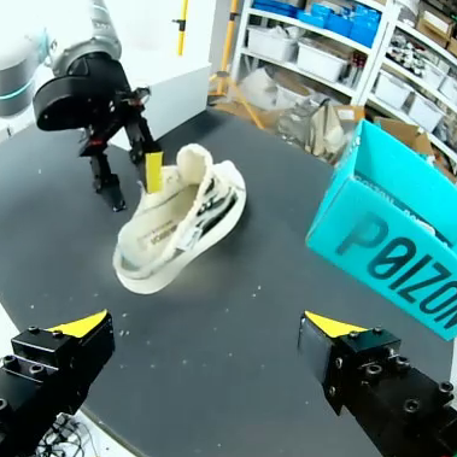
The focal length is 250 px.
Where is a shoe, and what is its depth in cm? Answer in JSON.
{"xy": [154, 228], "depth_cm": 34.5}
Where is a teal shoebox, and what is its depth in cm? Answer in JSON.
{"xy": [393, 224], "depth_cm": 27.8}
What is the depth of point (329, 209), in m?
0.337
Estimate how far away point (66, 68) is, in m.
0.231
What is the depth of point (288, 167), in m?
0.545
